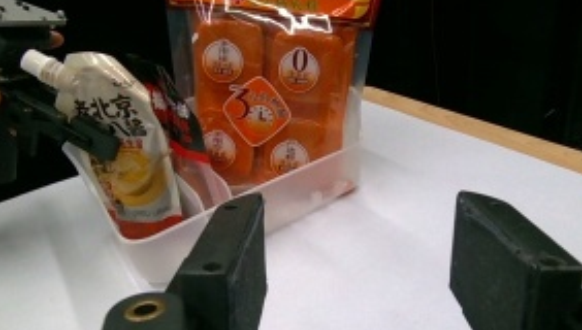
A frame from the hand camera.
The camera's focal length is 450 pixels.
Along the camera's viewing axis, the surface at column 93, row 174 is thirty-eight centimetres out.
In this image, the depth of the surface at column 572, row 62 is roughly one hundred thirty-eight centimetres.
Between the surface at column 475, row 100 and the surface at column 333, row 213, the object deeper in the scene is the surface at column 475, row 100.
